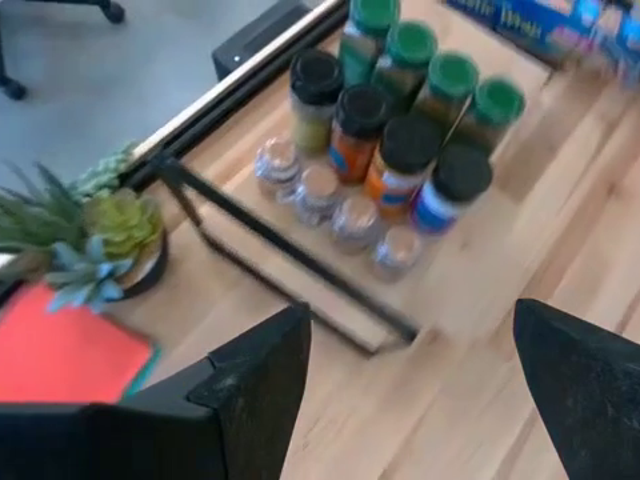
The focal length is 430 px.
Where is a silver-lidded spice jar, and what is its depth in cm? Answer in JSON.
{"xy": [356, 226], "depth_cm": 35.6}
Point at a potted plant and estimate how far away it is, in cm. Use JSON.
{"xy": [83, 239], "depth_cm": 34.1}
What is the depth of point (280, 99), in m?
0.505
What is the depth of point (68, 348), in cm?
36.7
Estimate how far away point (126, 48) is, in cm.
139.1
